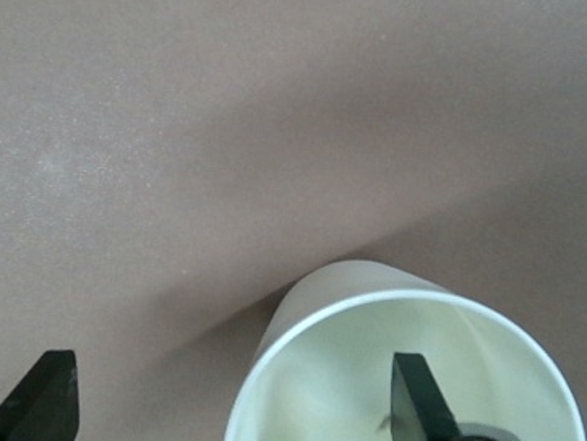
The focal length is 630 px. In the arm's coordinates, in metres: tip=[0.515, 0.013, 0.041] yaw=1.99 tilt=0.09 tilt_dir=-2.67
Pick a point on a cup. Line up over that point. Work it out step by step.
Cup: pixel (347, 412)
Spot straight below the gripper: (233, 395)
Offset right in the picture ≈ 0.035 m
Offset up in the picture ≈ -0.023 m
Picture right, in the arm's axes = (cos(yaw), sin(yaw)) = (cos(1.99), sin(1.99)) = (-0.407, 0.913)
Picture up, in the arm's axes = (-sin(yaw), cos(yaw)) = (-0.913, -0.407)
Move = offset right · picture right + offset up · picture up = 0.035 · (-0.407, 0.913) + (-0.023) · (-0.913, -0.407) = (0.007, 0.041) m
New position = tip + move = (0.515, 0.013) + (0.007, 0.041) = (0.522, 0.054) m
Distance to move = √(0.007² + 0.041²) = 0.042 m
Already lined up (within 0.02 m)? 0.042 ≥ 0.02, so no
